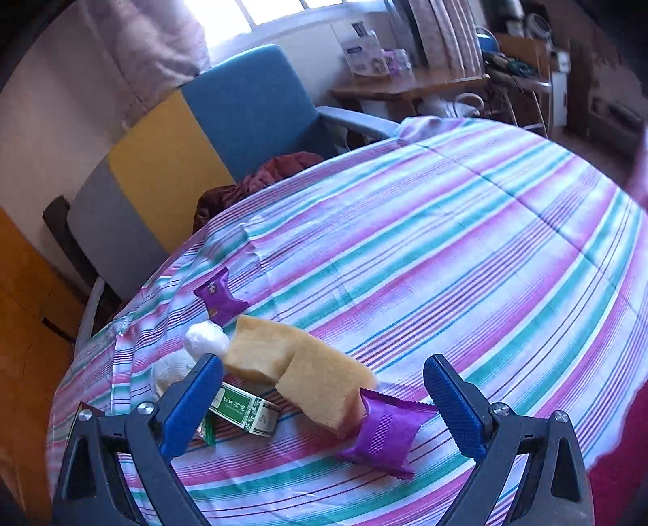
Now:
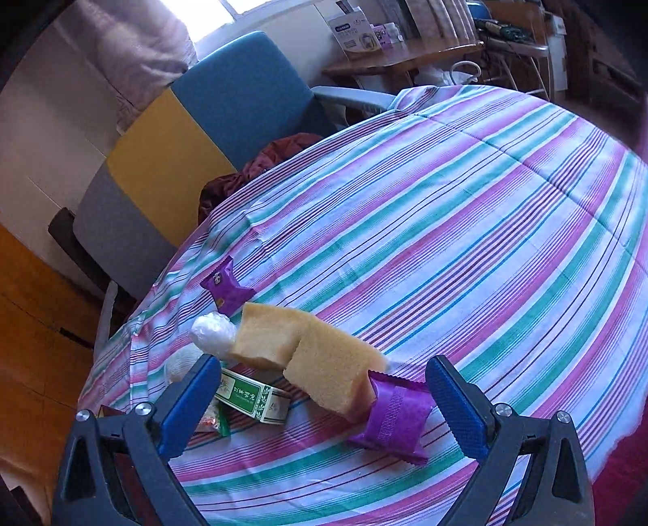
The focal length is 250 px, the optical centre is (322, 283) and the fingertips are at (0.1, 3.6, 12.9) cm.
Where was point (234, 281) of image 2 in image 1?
[229, 292]
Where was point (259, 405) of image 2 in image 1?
[249, 416]
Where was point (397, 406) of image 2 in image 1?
[388, 423]
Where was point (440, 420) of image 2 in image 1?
[427, 437]
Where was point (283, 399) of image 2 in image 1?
[272, 412]
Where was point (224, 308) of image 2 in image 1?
[217, 318]
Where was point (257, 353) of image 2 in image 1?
[250, 365]
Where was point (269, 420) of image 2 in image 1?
[258, 431]
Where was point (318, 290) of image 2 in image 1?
[312, 308]
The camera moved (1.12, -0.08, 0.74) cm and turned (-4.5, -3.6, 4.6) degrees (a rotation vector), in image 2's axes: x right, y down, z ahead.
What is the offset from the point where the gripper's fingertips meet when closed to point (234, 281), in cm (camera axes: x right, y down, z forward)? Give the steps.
Same point in image 1: (229, 292)
Lens distortion: too large to triangulate
Depth by eye ≈ 28.3 cm
Right of the camera ≈ -10.4 cm
Down from the camera ≈ -0.3 cm
From the fingertips = (right, down, depth) − fingertips = (-10.4, -0.3, 28.3) − (0.1, 3.6, 12.9) = (-10.5, -3.9, 15.4) cm
Is that point where the fingertips would close? no
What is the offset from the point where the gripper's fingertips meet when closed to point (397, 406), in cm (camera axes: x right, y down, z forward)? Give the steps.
Same point in image 1: (388, 423)
Lens distortion: too large to triangulate
Depth by eye ≈ 13.1 cm
Right of the camera ≈ 4.5 cm
Down from the camera ≈ 7.4 cm
From the fingertips = (right, down, depth) − fingertips = (4.5, 7.4, 13.1) − (0.1, 3.6, 12.9) = (4.4, 3.8, 0.2) cm
Is that point where the fingertips would close? no
